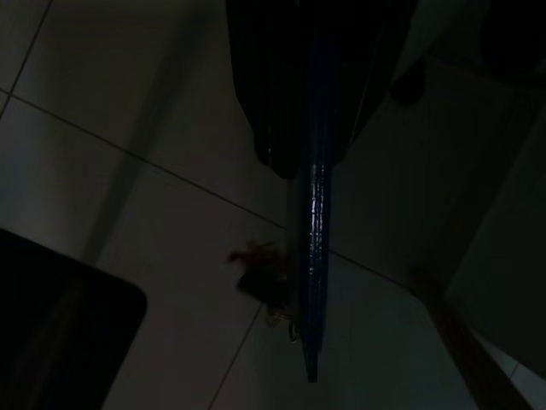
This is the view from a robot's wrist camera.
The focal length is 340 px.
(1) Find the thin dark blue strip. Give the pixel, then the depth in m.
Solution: (315, 256), 0.075m
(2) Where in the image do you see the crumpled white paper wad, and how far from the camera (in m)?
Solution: There isn't a crumpled white paper wad in this view.
